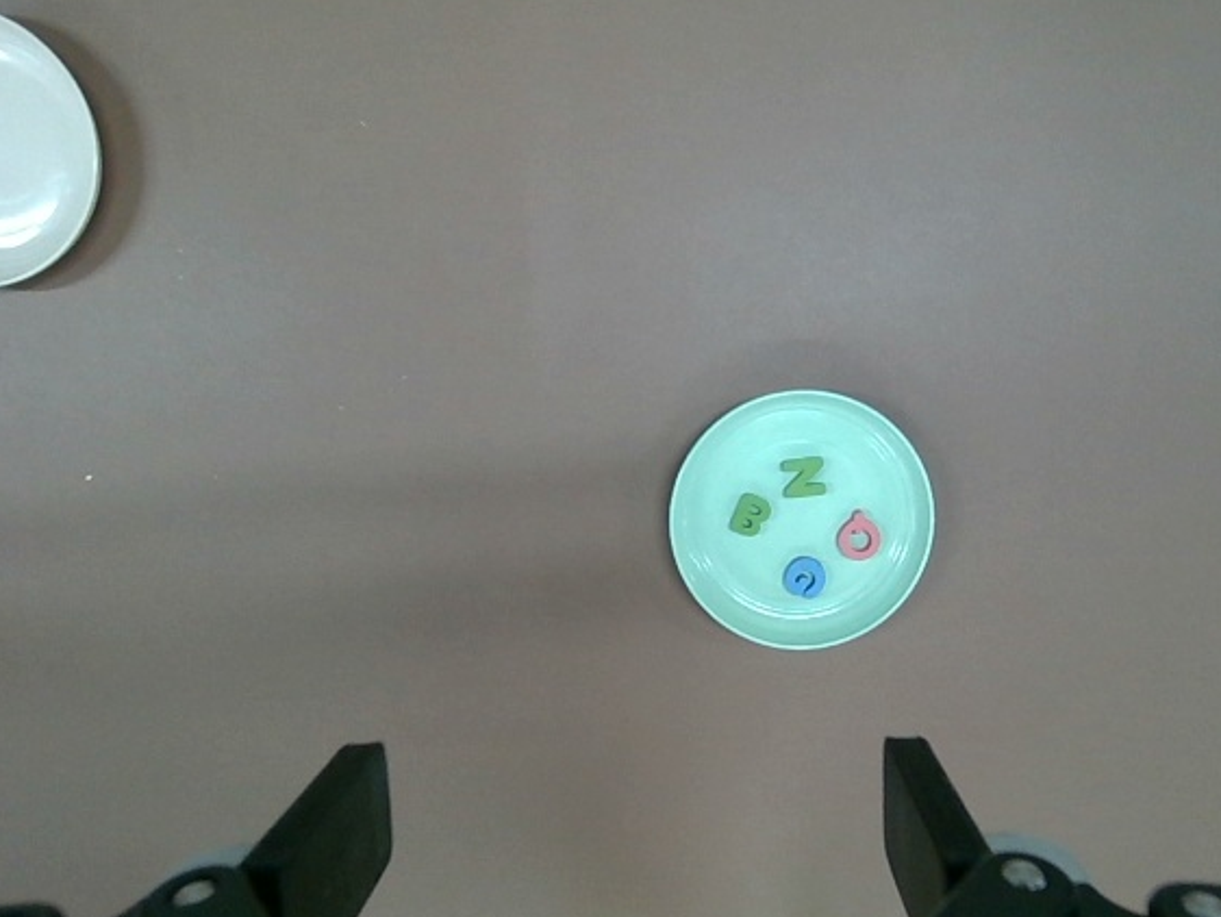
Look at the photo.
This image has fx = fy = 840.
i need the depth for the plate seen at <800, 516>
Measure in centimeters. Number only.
65.0
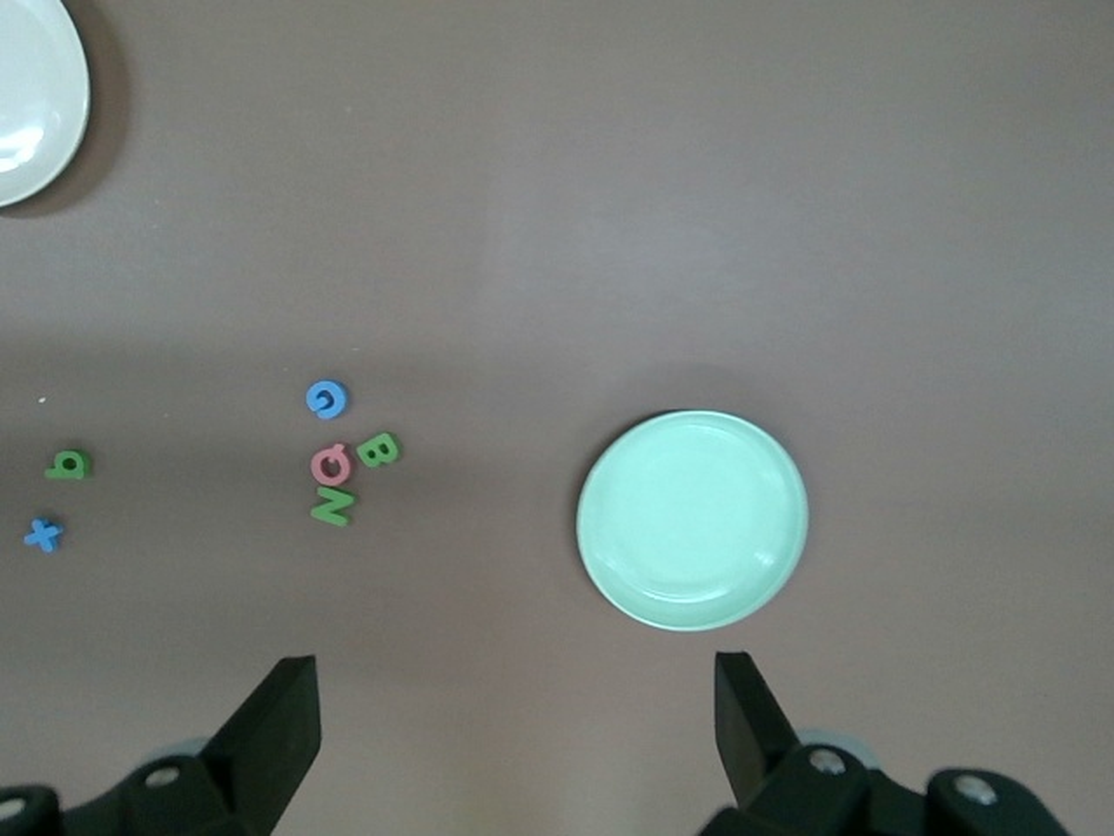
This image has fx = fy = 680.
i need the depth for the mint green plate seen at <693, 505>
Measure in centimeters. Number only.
59.9
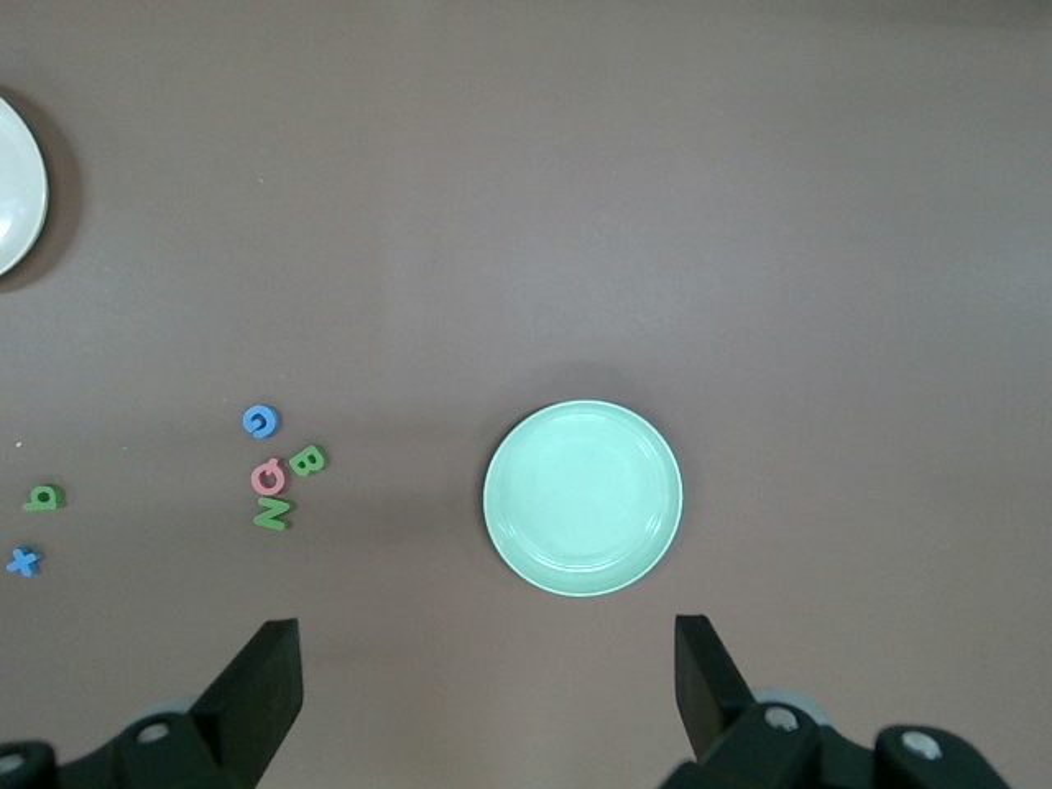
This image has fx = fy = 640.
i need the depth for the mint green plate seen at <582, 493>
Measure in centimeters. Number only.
65.0
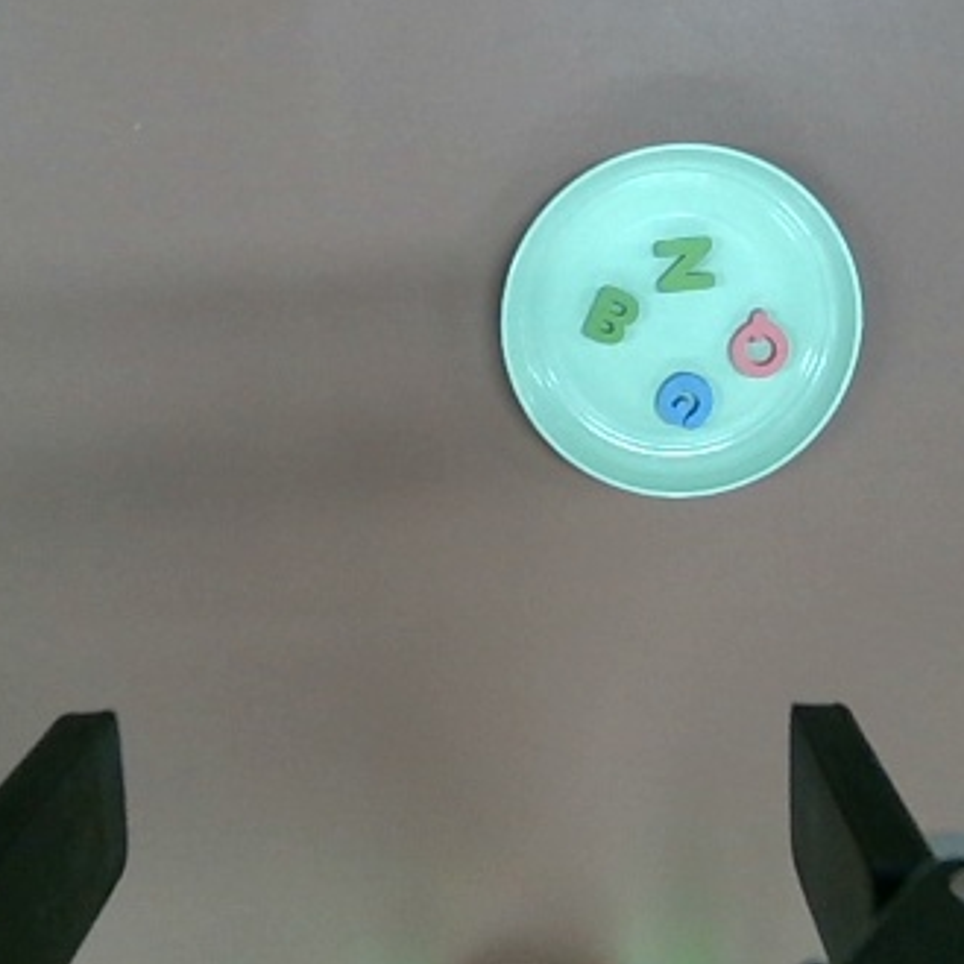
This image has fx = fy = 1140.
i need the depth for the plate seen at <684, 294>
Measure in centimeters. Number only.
64.1
